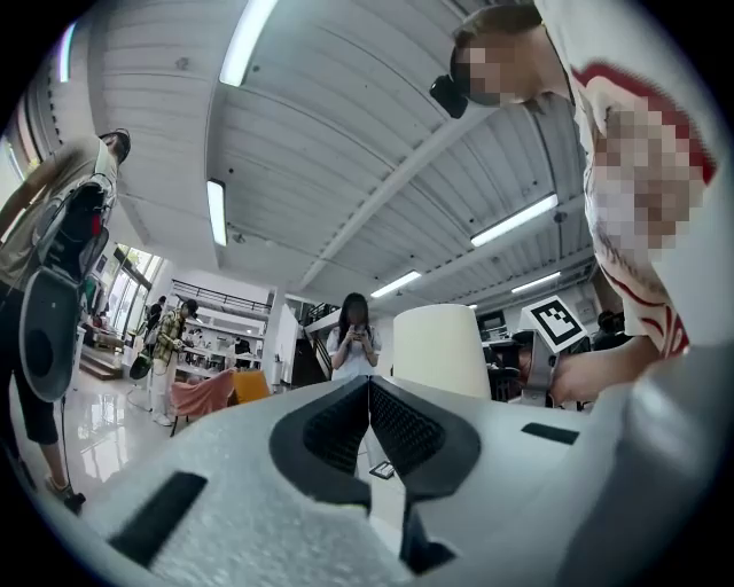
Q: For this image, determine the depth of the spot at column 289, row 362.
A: 531 cm or so.
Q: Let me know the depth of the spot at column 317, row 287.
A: It's about 435 cm away.
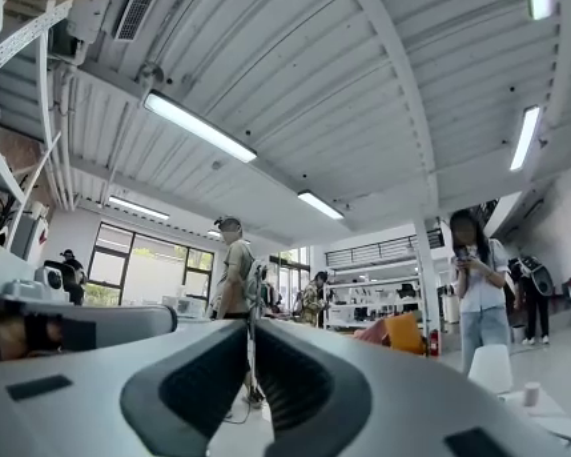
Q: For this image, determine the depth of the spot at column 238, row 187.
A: 338 cm or so.
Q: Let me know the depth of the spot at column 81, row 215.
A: It's about 339 cm away.
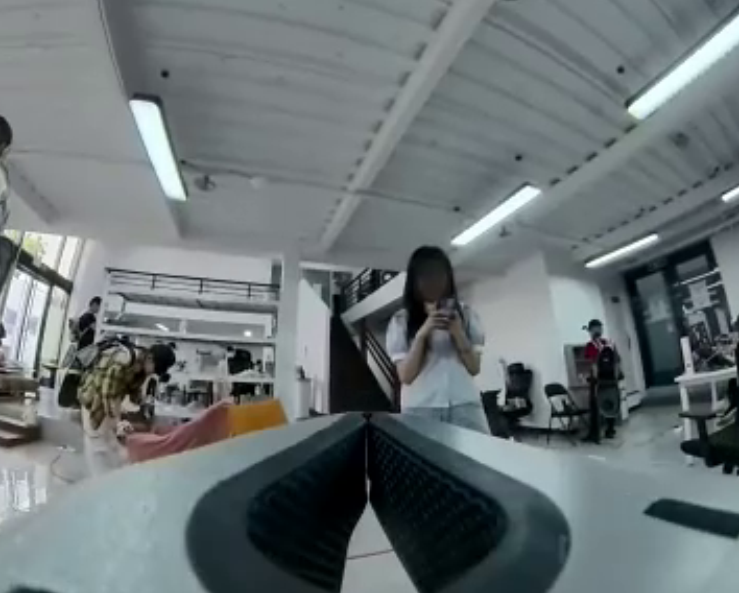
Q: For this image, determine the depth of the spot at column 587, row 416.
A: 382 cm or so.
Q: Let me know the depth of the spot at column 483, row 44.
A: It's about 157 cm away.
